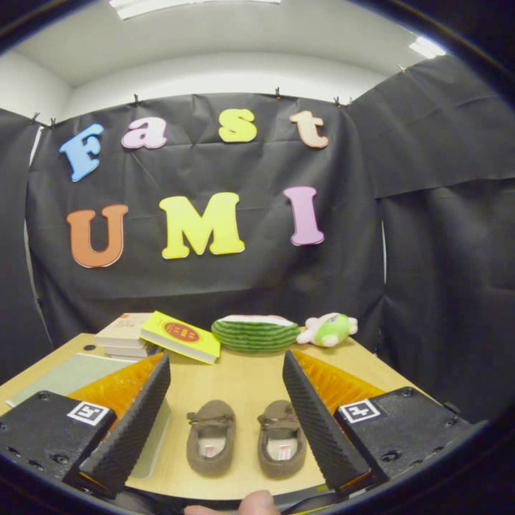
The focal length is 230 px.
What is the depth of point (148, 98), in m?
1.082
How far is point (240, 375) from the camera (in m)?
0.625
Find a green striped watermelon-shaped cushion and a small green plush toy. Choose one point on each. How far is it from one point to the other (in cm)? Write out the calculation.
Green striped watermelon-shaped cushion: at (248, 333), depth ≈ 74.2 cm
Small green plush toy: at (330, 327), depth ≈ 71.9 cm
Offset in the image plane ≈ 28.3 cm
Depth offset = 74.2 − 71.9 = 2.3 cm
Distance = √(offset in the image plane² + depth offset²) = √(28.3² + 2.3²) = 28.4 cm
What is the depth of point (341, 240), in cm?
110.3
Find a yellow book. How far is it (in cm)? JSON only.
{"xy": [169, 333], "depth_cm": 72.8}
